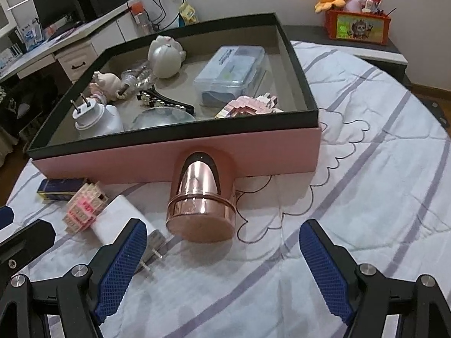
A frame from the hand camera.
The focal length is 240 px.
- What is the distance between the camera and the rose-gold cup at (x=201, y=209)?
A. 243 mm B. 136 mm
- B. 136 mm
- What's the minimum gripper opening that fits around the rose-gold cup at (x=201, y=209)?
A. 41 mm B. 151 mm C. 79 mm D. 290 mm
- A. 41 mm
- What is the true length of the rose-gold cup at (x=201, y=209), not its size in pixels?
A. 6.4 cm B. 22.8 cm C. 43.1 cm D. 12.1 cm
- A. 6.4 cm
